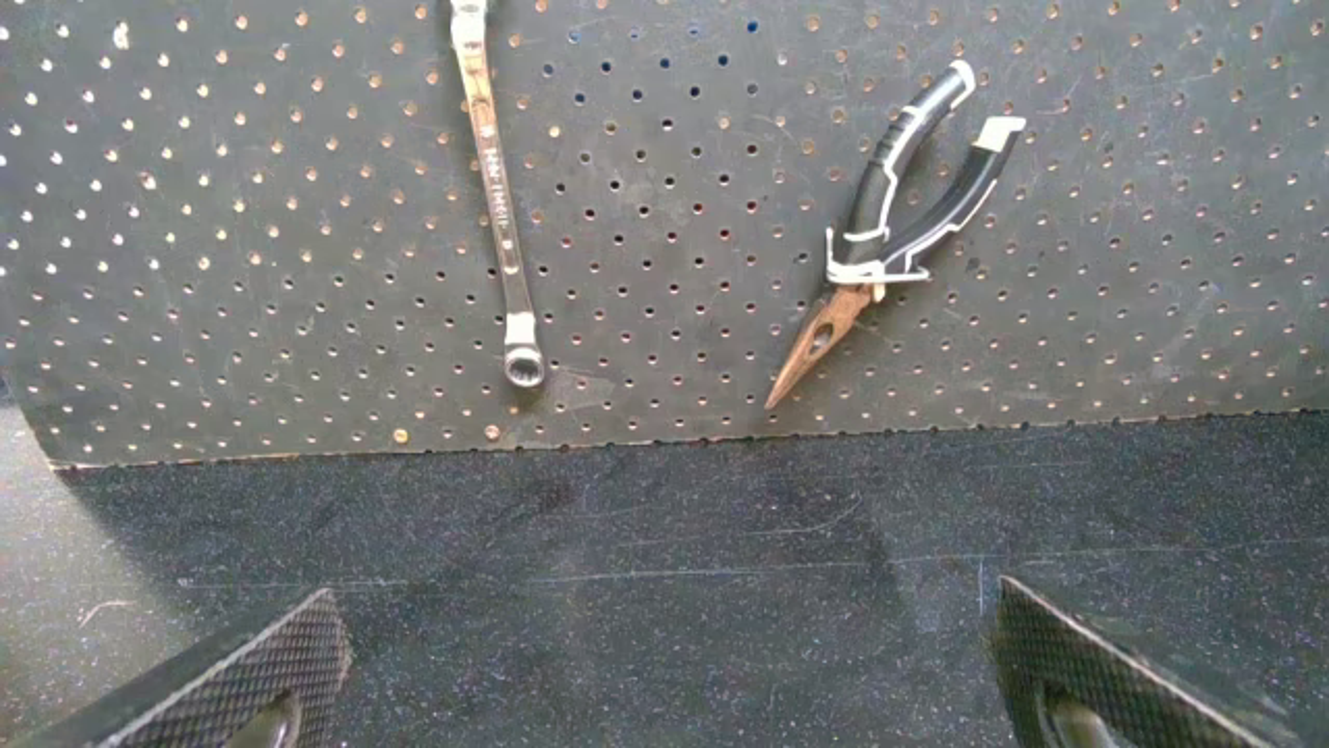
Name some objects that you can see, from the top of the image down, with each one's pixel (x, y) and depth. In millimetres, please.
- black pegboard: [239, 227]; 327 mm
- needle nose pliers: [869, 256]; 297 mm
- metal wrench: [524, 360]; 337 mm

